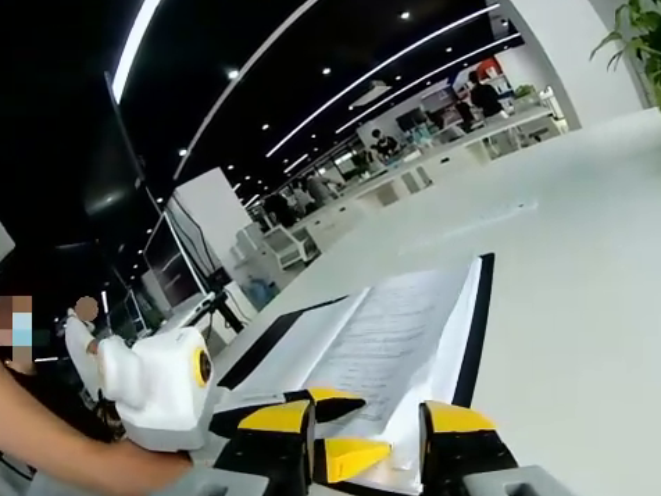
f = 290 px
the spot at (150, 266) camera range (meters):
0.88
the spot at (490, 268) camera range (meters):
0.32
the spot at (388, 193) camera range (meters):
3.31
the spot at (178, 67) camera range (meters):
2.33
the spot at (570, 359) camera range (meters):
0.14
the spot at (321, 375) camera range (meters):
0.30
